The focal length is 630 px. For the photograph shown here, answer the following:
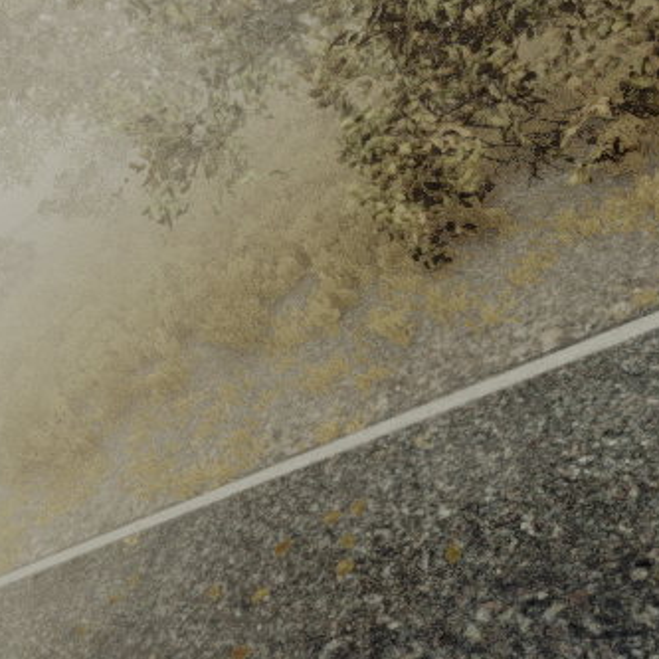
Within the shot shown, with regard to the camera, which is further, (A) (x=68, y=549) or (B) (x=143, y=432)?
(B) (x=143, y=432)

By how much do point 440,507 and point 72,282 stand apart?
1363 cm

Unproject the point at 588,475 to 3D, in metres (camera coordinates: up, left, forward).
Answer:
(-0.82, -1.47, 4.29)

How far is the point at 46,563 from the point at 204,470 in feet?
6.84

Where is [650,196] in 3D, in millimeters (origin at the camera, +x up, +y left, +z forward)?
(1195, -2685, 5937)

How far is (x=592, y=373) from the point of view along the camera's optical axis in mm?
4866

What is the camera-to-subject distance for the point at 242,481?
241 inches

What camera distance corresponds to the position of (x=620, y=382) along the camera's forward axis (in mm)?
4675

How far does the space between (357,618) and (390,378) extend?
234 centimetres

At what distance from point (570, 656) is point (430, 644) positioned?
2.45ft

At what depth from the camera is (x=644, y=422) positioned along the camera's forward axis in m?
4.36

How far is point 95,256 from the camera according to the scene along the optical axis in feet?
52.1

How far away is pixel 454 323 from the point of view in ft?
20.9

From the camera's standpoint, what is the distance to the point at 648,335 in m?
4.86

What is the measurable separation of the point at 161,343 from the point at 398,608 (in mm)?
6120

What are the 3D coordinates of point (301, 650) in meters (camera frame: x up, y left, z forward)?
(-2.00, 0.23, 4.44)

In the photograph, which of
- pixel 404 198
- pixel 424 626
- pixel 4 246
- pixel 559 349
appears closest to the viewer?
pixel 424 626

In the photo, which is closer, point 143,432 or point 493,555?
point 493,555

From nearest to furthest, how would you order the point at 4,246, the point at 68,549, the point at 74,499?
the point at 68,549
the point at 74,499
the point at 4,246

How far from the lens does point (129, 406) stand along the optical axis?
29.4 feet

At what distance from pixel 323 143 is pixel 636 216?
22.5 feet

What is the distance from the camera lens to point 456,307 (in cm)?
643
